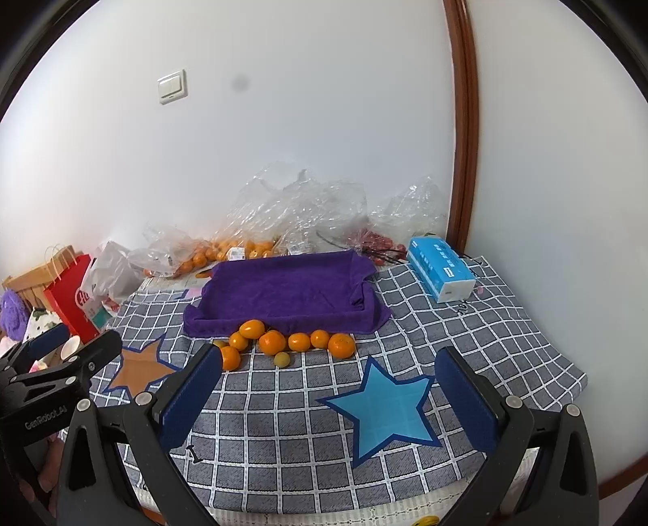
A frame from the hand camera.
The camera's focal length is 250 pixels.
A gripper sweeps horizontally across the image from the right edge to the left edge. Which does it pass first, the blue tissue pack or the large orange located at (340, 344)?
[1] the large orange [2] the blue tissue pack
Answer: 2
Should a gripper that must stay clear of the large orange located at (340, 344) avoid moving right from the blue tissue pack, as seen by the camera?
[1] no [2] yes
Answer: 1
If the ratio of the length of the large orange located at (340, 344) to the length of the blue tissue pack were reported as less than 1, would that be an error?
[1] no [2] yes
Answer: 1
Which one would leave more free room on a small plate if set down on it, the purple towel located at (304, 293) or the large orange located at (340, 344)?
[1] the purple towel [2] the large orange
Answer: 2
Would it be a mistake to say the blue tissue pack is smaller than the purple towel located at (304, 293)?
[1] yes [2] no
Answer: 2
